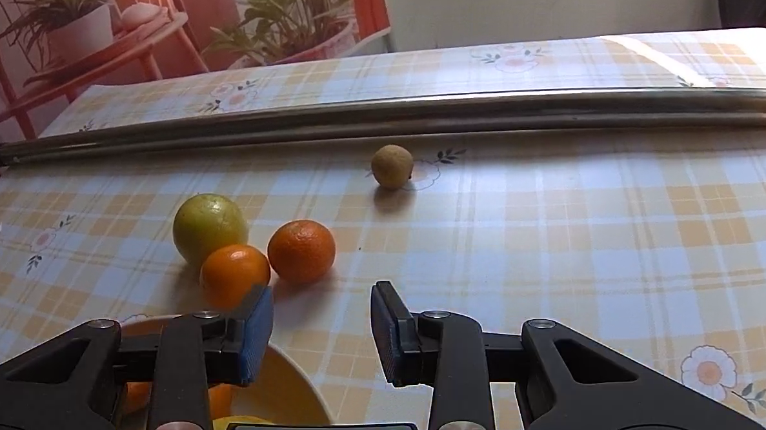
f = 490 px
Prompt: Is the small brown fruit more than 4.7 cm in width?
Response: no

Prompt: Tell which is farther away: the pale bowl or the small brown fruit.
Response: the small brown fruit

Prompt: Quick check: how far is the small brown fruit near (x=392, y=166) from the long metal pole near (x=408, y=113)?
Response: 5.3 cm

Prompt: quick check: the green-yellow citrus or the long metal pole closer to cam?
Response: the green-yellow citrus

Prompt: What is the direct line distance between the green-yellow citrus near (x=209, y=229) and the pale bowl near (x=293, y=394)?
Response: 11.8 cm

